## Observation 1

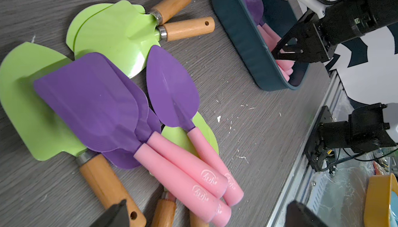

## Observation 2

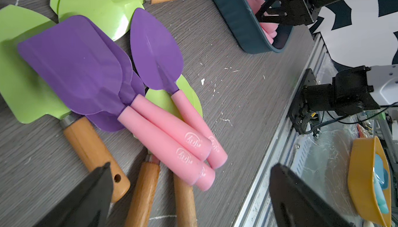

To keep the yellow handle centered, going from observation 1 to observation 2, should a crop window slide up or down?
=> Up.
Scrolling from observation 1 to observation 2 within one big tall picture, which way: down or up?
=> Down.
